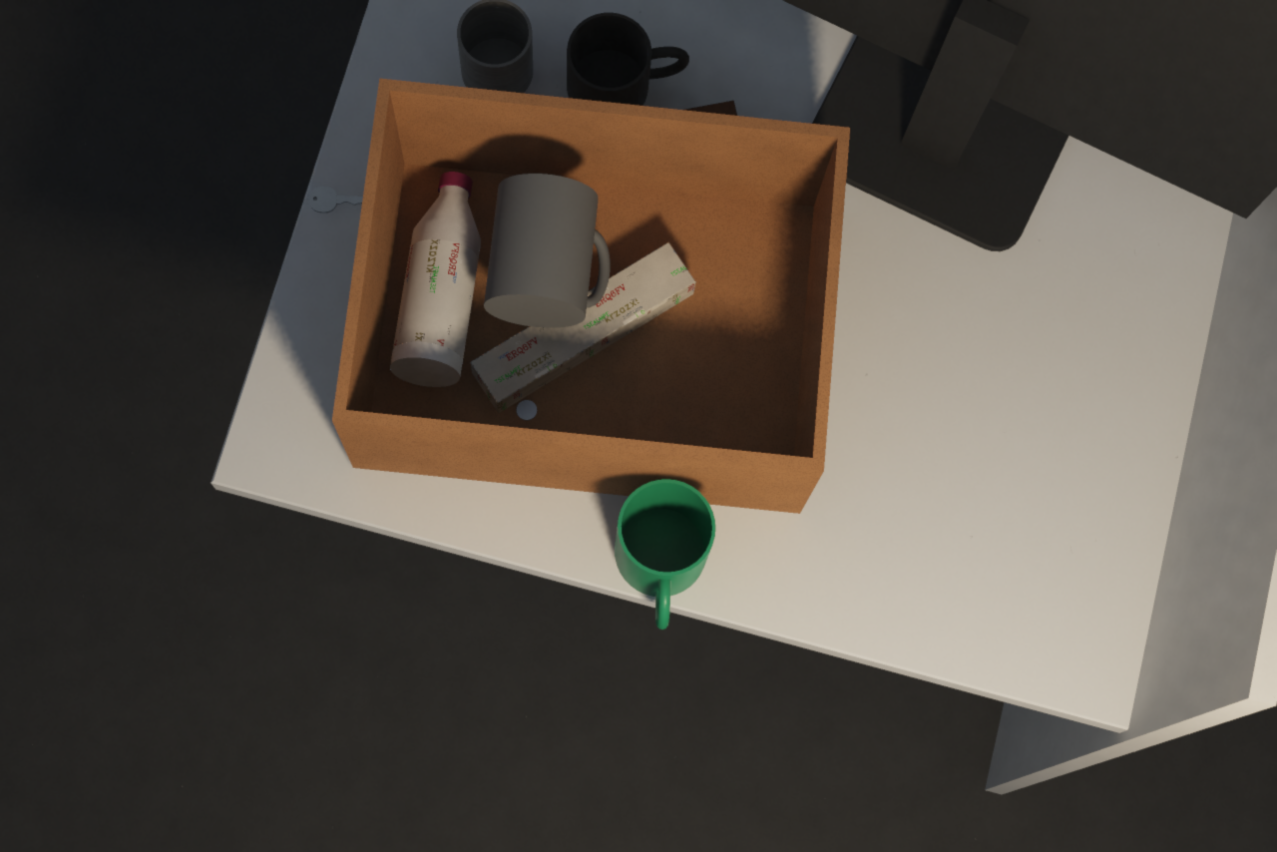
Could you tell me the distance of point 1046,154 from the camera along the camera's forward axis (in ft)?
6.181

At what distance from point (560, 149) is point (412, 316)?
0.658ft

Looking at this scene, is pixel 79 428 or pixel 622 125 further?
pixel 79 428

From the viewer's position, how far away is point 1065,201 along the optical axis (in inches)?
74.17

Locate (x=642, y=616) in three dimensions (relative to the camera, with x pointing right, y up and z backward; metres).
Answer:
(0.005, -0.224, -2.385)

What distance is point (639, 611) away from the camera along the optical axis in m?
2.386

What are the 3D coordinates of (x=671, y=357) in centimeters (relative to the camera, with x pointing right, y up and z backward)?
(3.0, 6.2, -182.9)

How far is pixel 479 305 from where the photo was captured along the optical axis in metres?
1.835

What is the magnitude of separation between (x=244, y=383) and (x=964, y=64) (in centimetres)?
69.0

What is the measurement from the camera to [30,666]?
2344mm

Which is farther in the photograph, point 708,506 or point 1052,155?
point 1052,155

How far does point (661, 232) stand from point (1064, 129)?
0.372 metres

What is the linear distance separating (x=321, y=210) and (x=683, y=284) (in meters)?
0.341

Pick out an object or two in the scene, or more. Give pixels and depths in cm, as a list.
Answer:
- bottle (438, 289): 176.3 cm
- monitor (1063, 74): 167.7 cm

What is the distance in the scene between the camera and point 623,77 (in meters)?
1.894

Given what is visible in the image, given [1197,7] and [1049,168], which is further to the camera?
[1049,168]

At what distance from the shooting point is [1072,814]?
2346mm

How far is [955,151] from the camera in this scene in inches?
72.40
